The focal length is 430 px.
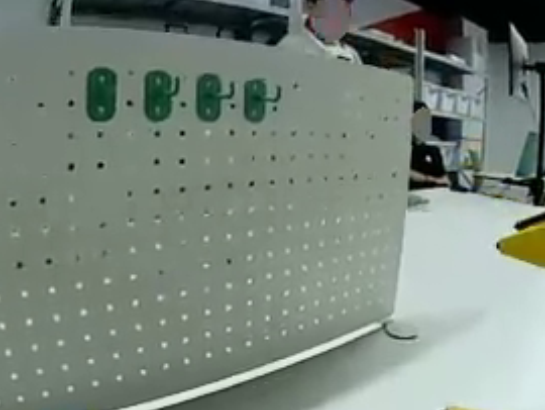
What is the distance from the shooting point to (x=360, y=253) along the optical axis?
1.818 ft

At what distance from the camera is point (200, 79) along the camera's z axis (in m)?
0.376

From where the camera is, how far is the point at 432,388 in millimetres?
450

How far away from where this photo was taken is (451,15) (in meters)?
4.680

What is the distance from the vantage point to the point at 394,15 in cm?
436.2

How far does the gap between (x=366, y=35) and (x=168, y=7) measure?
1.599 metres

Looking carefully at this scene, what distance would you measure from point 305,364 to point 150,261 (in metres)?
0.251

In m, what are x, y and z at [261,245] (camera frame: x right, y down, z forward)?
(-0.012, 0.043, 0.452)

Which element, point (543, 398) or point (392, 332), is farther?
point (392, 332)

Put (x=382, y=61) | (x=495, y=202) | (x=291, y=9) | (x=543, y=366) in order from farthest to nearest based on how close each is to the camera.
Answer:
(x=382, y=61) → (x=291, y=9) → (x=495, y=202) → (x=543, y=366)

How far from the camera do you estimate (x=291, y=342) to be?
50.8 centimetres

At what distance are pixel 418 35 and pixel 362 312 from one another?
3.640 m

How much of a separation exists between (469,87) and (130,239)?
5155 mm

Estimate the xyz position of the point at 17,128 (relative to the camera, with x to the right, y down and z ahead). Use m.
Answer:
(-0.199, -0.061, 0.287)

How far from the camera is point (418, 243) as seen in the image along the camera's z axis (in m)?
1.088

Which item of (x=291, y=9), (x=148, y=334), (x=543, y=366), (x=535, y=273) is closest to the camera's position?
(x=148, y=334)

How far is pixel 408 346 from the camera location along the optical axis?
55.2cm

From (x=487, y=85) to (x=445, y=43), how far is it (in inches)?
34.53

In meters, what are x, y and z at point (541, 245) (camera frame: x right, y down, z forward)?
(0.158, 0.022, 0.214)

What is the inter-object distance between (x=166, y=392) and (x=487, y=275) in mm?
720

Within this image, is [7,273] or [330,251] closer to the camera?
[7,273]

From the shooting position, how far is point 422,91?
3736 mm

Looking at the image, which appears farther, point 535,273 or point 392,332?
point 535,273
